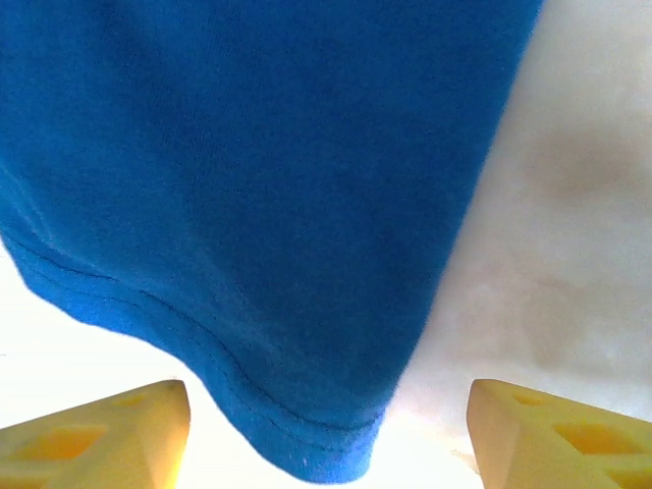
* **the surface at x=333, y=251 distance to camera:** 9.9 cm
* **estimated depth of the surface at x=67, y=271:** 11.5 cm
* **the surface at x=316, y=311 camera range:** 10.3 cm
